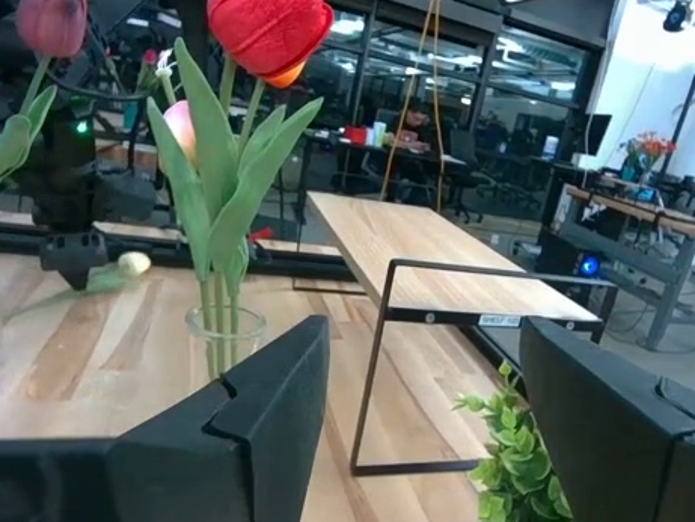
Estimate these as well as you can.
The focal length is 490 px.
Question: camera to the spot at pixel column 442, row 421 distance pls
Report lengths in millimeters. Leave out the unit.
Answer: 484

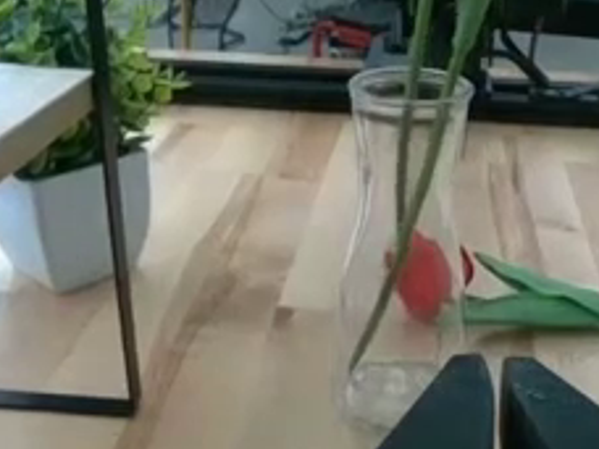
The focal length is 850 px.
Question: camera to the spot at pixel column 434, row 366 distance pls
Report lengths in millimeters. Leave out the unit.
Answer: 346

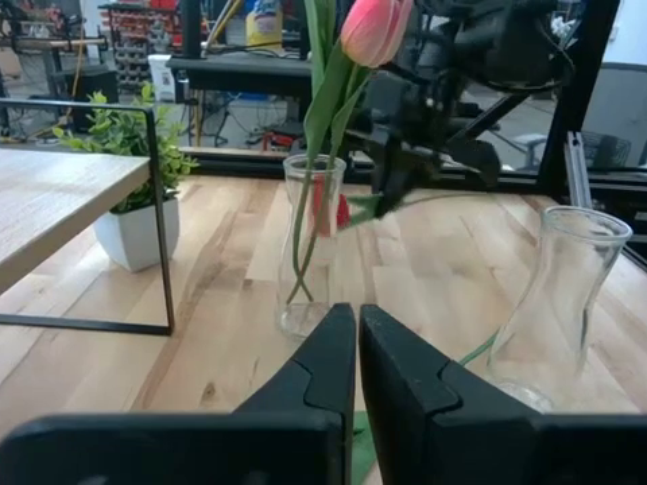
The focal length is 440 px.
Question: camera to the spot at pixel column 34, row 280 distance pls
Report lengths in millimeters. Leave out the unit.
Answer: 415

